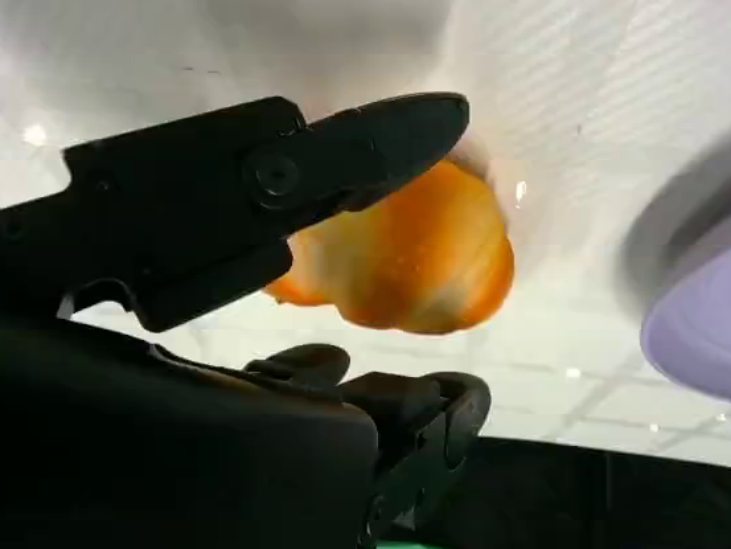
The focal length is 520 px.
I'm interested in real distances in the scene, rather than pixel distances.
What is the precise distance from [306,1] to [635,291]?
0.167m

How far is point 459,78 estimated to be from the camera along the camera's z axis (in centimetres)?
13.8

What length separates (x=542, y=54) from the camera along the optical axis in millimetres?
128

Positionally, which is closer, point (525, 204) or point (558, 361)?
point (525, 204)

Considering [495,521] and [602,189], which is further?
[495,521]

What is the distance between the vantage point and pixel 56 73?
158 millimetres

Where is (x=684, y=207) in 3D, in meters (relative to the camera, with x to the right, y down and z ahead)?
(0.104, -0.022, 0.165)

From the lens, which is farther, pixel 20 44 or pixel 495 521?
pixel 495 521

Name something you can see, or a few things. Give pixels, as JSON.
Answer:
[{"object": "bread", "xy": [414, 267]}]

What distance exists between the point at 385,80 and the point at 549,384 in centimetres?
22.9

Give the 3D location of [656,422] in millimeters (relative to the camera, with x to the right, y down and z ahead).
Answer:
(198, 101, 340)

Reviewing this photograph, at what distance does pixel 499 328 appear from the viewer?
0.833 feet

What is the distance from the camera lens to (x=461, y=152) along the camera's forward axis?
0.526 feet

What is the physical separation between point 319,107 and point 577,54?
7.1cm

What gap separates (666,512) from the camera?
65.7 cm

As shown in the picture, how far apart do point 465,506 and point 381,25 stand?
25.19 inches

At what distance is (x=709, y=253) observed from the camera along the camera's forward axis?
0.151 m

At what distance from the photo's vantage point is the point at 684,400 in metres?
0.303
